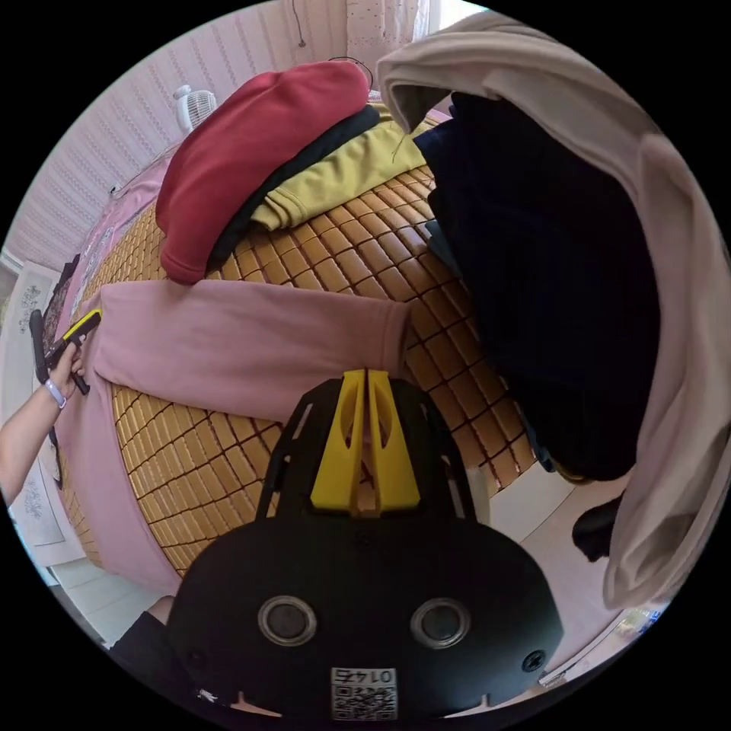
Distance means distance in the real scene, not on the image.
Operator: Please give distance of pixel column 352, row 289 from pixel column 346, row 188.
Robot: 162 millimetres
Operator: Give an estimate of the distance between pixel column 336, row 183 and pixel column 202, row 211.
Robot: 166 millimetres
Operator: Looking at this photo, what's the depth of pixel column 202, row 211?
Robot: 148 millimetres
